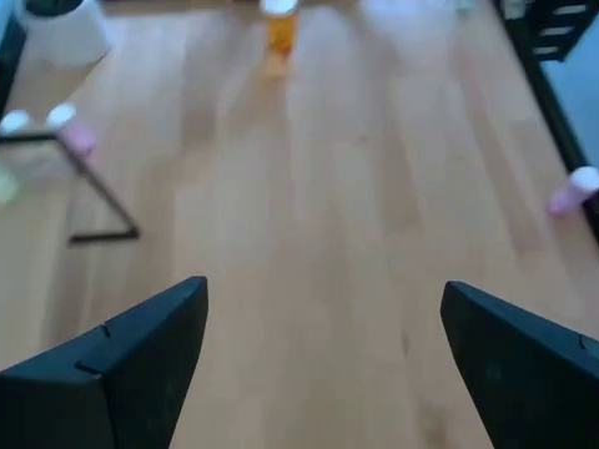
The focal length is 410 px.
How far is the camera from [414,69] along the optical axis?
568mm

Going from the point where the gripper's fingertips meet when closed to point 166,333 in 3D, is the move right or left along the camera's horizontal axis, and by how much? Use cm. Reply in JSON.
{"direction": "left", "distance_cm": 3.3}

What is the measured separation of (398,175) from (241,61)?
28.0cm

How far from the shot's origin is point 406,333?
407 millimetres

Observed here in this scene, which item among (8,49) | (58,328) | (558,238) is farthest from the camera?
(8,49)

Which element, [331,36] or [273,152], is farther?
[331,36]

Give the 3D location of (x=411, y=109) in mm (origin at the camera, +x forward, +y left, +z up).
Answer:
(536, -147, 152)

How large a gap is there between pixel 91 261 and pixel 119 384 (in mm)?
430

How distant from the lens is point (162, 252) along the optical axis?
0.445 m

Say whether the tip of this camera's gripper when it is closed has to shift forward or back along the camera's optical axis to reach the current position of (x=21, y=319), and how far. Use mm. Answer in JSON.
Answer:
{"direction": "forward", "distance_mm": 156}

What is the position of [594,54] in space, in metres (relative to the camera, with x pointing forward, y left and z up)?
(1.692, -1.222, 0.706)

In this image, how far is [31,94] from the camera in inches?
21.71

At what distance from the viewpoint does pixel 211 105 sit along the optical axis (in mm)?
539

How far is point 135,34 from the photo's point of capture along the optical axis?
0.603 meters

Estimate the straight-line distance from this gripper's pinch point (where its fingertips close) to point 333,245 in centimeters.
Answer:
34.2

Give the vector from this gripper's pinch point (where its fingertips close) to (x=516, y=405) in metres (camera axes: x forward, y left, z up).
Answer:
(-0.033, -0.034, -0.015)

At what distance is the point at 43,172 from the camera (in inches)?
12.45

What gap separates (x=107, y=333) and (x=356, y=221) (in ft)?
1.330

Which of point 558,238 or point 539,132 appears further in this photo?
point 539,132

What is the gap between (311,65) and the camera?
0.571m

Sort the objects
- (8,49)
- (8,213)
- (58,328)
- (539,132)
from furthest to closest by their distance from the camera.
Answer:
(8,49) > (539,132) > (58,328) > (8,213)

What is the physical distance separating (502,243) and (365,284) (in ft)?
0.533

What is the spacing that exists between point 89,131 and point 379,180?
0.379 meters

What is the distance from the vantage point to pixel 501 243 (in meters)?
0.451

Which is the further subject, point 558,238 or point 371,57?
point 371,57

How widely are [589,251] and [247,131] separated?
421 millimetres

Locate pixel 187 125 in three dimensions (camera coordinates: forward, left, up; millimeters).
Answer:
(524, 146, 130)
